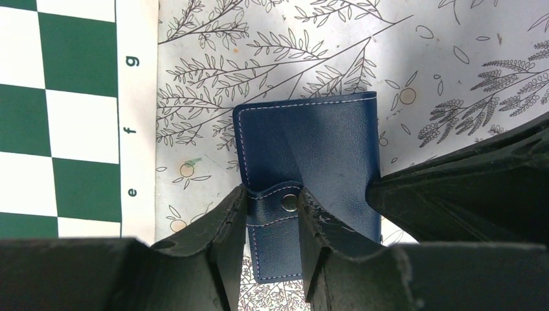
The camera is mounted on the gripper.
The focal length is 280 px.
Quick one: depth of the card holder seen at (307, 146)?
Roughly 145 mm

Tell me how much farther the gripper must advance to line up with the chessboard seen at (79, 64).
Roughly 47 mm

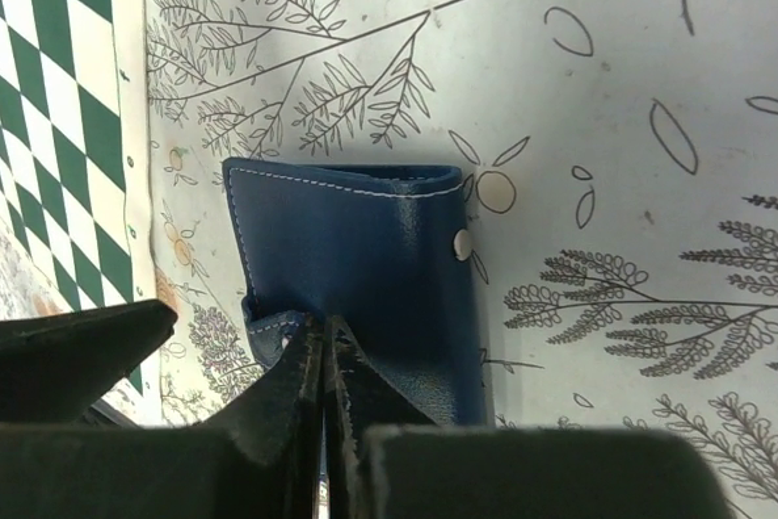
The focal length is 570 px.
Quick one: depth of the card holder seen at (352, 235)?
Roughly 133 mm

